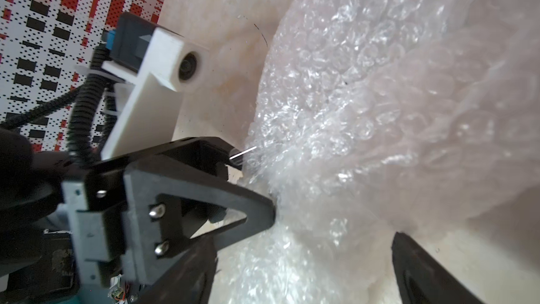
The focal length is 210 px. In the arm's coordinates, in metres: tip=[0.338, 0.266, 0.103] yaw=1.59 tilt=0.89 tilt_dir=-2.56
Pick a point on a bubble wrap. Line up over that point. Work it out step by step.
Bubble wrap: at (421, 30)
Spot straight below the gripper: (362, 228)
Offset right in the picture ≈ 0.058 m
Offset up in the picture ≈ 0.087 m
Picture right, in the arm's axes = (cos(yaw), sin(yaw)) = (cos(1.59), sin(1.59)) = (-0.019, 1.000)
Picture up, in the arm's axes = (-sin(yaw), cos(yaw)) = (-1.000, -0.019)
Move = offset right × picture right + offset up × picture up = 0.058 × (-0.019, 1.000) + 0.087 × (-1.000, -0.019) = (-0.088, 0.056) m
Goal = tip + move = (0.338, 0.266) + (-0.088, 0.056) = (0.250, 0.322) m
Distance to move = √((-0.088)² + 0.056²) = 0.104 m
Lined up to begin with (within 0.02 m)? 0.104 ≥ 0.02, so no
